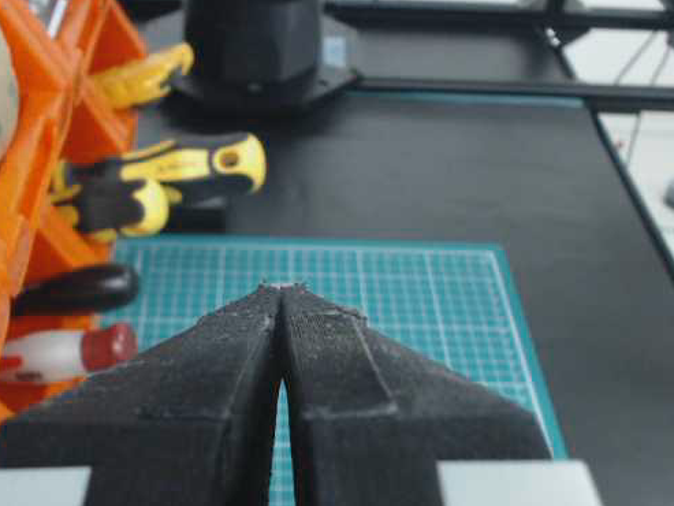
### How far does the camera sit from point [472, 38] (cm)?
89.3

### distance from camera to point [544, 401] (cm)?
52.8

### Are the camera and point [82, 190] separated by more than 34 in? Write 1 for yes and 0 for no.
0

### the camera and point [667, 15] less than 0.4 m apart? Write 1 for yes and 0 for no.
0

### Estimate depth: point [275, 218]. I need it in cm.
63.9

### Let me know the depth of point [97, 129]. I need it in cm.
42.5

